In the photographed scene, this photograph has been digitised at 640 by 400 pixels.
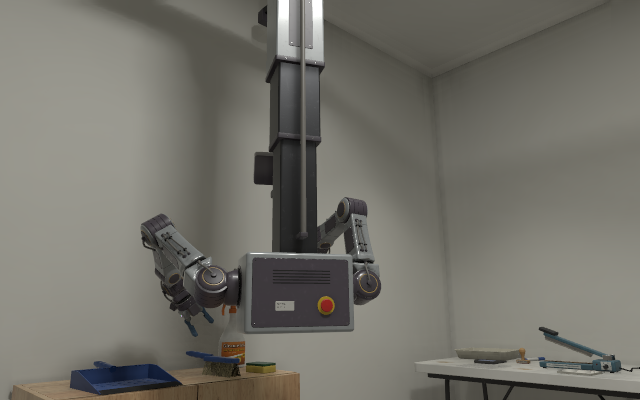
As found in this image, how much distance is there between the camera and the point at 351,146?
276.2 centimetres

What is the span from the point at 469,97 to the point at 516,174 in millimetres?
667

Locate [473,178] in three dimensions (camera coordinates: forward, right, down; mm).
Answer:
(3140, 1019, -143)

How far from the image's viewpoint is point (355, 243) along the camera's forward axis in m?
1.449

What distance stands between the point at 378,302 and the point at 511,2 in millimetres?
1855

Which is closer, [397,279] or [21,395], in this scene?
[21,395]

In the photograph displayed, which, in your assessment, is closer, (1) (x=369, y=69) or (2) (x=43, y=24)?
(2) (x=43, y=24)

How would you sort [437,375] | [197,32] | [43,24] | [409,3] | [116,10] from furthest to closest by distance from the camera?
[409,3], [437,375], [197,32], [116,10], [43,24]

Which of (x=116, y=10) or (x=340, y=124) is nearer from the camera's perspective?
(x=116, y=10)

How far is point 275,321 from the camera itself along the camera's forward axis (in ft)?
3.952

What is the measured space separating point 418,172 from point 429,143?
28.8 cm

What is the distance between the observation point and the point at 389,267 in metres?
2.795

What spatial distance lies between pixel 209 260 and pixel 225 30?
1.400 m

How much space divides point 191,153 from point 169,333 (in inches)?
29.40

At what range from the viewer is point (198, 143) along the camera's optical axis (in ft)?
6.794

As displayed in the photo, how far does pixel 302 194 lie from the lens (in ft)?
4.205

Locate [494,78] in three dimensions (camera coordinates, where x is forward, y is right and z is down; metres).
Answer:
(3.136, 1.157, -0.805)

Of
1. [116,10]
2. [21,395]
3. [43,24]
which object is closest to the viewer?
[21,395]

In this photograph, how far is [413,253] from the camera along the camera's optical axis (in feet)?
9.774

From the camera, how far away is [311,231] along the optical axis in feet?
4.321

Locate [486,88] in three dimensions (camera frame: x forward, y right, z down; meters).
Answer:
(3.170, 1.115, -0.747)

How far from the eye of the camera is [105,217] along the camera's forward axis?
68.76 inches

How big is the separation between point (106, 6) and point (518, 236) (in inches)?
97.49
